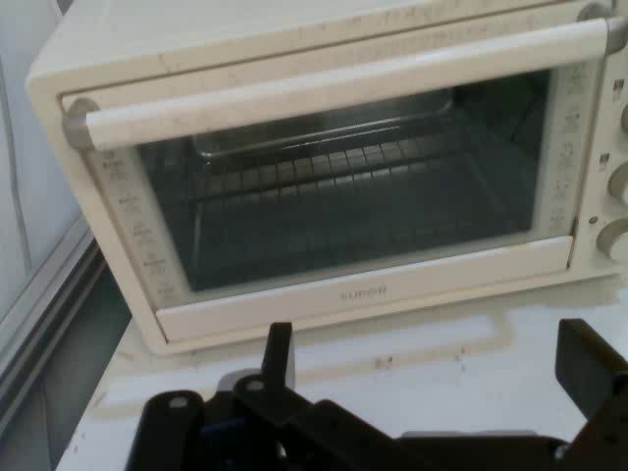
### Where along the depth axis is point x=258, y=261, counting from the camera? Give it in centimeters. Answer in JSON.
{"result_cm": 64.1}

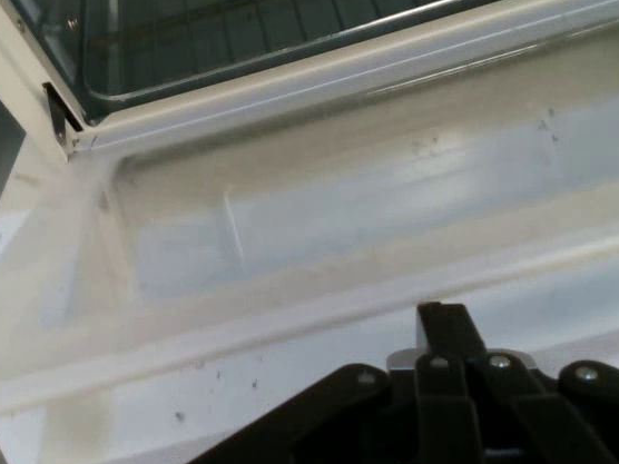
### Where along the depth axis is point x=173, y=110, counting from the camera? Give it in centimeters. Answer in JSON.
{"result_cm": 40.6}

